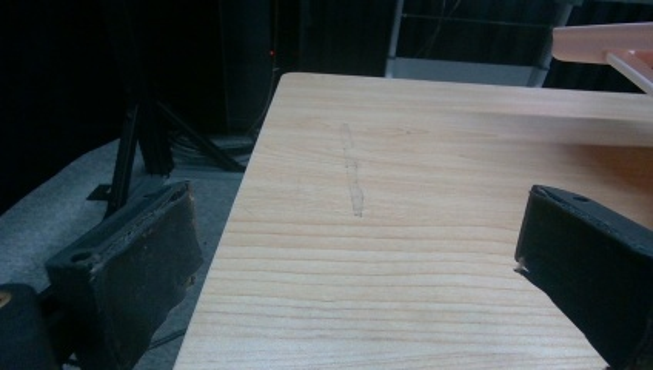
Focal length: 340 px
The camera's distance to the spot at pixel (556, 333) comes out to one hundred fifty-nine millimetres.
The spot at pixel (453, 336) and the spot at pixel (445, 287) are thirty millimetres apart.
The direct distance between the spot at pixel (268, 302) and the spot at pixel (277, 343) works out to twenty-two millimetres.
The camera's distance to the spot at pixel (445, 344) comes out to one hundred fifty millimetres.
